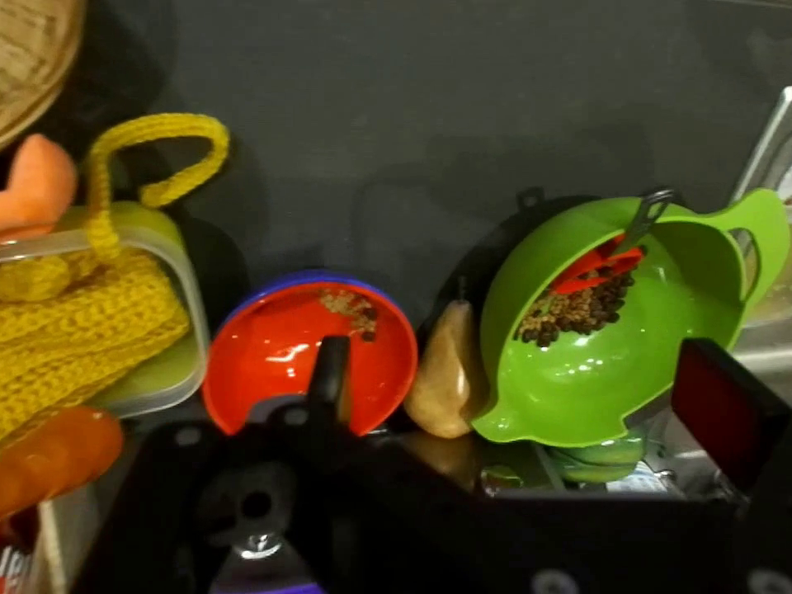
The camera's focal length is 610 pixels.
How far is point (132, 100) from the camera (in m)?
0.325
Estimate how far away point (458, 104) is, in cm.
37.7
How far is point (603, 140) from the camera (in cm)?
42.0
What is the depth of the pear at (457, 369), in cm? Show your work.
Physical span ≈ 9.0 cm
Opposite edges: (431, 434), (475, 326)
Span in pixels = √((475 − 431)² + (434 − 326)²) = 117 px
Distance = focal length × physical span ÷ span in pixels = 610 × 9.0 ÷ 117 = 46.9 cm
